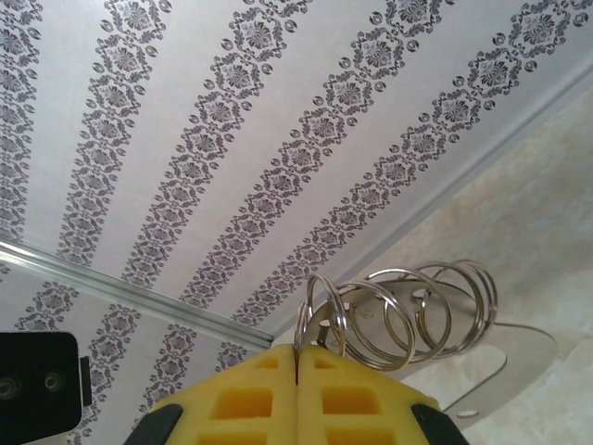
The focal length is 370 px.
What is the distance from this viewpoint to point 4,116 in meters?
0.54

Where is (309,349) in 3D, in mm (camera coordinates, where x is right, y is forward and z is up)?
(3, 87, -29)

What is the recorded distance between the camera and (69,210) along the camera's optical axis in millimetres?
671

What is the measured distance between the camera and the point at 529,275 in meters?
0.37

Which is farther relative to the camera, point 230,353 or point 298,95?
point 230,353

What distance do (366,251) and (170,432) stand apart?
0.63m

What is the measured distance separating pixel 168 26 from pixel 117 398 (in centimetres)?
66.2

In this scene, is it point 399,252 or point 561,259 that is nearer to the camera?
point 561,259

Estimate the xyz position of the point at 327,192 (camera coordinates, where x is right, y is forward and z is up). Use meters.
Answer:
(0.050, 0.599, 0.056)

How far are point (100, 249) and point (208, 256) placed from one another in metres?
0.23

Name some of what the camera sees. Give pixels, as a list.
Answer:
- keyring [398, 320]

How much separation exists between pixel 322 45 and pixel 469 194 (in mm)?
275

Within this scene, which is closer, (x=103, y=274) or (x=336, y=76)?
(x=336, y=76)

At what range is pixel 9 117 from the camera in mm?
541

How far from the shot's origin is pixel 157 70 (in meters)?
0.48

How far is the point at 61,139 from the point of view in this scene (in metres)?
0.56

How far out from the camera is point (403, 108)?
48.8cm

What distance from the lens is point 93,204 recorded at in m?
0.66
